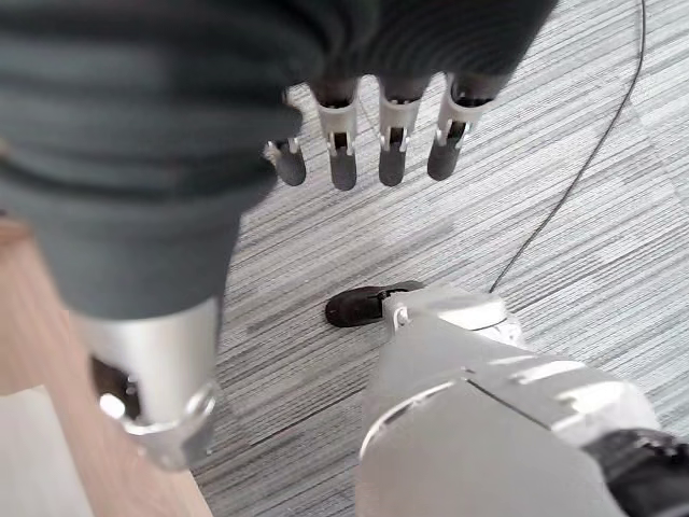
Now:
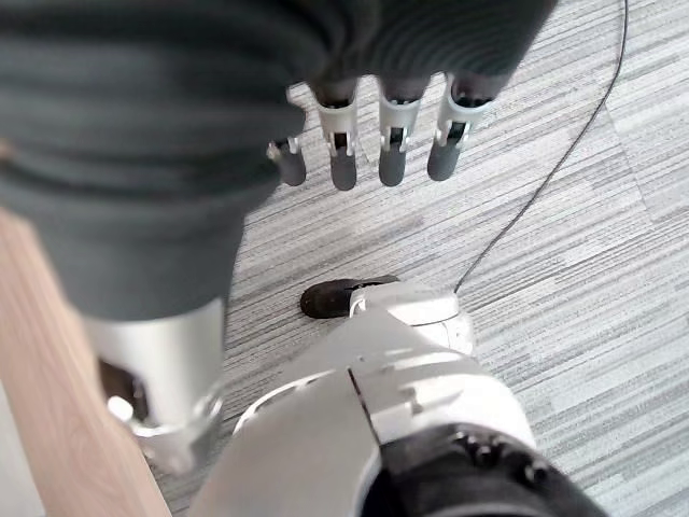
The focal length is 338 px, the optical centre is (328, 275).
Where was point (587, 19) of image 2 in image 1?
[604, 18]
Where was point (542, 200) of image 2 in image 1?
[573, 199]
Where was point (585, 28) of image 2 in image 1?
[602, 26]
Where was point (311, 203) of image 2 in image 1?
[340, 217]
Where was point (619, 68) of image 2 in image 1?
[641, 63]
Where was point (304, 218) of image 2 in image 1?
[335, 232]
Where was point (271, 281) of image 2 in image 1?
[307, 296]
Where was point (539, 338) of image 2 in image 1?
[581, 339]
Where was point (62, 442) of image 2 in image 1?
[116, 464]
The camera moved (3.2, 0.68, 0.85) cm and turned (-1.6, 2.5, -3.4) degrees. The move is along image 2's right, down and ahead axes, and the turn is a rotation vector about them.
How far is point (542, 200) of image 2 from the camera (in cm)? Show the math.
Match in image 1: (573, 199)
Lens distortion: small
Corrected for the turn = (573, 199) rotated by (1.6, -2.5, 3.4) degrees = (557, 205)
Shift in x = 557 − 542 = 15 px
Pixels from centre = 557 − 328 = 229 px
Depth = (focal length × move right − pixels from centre × move ahead) ÷ shift = (338 × 3.2 − 229 × 0.85) ÷ 15 = (1081.6 − 194.65) ÷ 15 = 886.95 ÷ 15 = 59.1 cm
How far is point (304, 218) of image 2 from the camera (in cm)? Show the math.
Match in image 1: (335, 232)
Lens distortion: small
Corrected for the turn = (335, 232) rotated by (1.6, -2.5, 3.4) degrees = (323, 222)
Shift in x = 323 − 304 = 19 px
Pixels from centre = 323 − 328 = -5 px
Depth = (focal length × move right − pixels from centre × move ahead) ÷ shift = (338 × 3.2 − (-5) × 0.85) ÷ 19 = (1081.6 − (-4.25)) ÷ 19 = 1085.85 ÷ 19 = 57.1 cm
